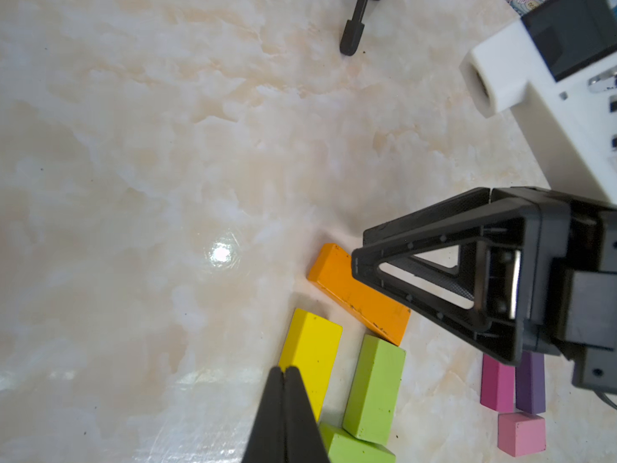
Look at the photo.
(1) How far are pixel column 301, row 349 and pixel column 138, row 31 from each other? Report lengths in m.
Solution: 0.190 metres
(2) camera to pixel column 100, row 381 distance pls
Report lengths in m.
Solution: 0.127 metres
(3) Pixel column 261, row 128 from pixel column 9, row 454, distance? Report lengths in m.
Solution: 0.190 metres
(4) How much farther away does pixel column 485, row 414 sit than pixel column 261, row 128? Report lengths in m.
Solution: 0.109 metres
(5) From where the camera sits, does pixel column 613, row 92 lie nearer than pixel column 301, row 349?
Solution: Yes
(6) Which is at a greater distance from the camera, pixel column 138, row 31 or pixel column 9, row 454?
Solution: Pixel column 138, row 31
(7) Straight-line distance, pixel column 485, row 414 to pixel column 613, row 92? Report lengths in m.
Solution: 0.277 metres
